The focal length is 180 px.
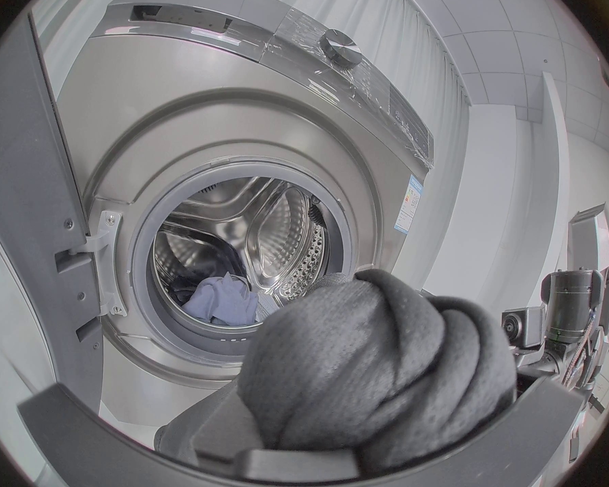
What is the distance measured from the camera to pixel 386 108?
0.208m

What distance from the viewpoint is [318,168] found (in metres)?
0.215

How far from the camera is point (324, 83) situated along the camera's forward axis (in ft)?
0.539

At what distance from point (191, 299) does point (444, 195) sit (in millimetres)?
2232

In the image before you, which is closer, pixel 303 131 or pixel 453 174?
pixel 303 131

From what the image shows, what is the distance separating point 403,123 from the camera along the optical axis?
0.772 ft

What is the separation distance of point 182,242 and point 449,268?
255.2cm

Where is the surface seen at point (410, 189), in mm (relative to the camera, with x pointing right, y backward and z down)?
(207, -308, -104)

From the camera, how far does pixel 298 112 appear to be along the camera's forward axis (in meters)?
0.174

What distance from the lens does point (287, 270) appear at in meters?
0.603

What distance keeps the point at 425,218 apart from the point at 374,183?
1.624 m

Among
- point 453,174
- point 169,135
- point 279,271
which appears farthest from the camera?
point 453,174

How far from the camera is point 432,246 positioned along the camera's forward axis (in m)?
1.798

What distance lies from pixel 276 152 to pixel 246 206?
0.293 meters

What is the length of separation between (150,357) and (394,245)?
1.544 ft

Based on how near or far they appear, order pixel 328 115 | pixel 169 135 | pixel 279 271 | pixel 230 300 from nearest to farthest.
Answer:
pixel 169 135, pixel 328 115, pixel 230 300, pixel 279 271

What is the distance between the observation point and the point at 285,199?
52.3 cm

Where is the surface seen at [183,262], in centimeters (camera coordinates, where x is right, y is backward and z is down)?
(-33.9, -43.5, 5.3)

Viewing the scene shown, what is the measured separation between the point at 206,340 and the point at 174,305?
0.264ft

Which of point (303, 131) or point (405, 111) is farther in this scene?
point (405, 111)

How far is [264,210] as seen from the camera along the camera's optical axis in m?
0.479

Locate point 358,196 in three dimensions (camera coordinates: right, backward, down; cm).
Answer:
(8.2, -25.8, -7.1)

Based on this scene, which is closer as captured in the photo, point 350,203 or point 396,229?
point 350,203
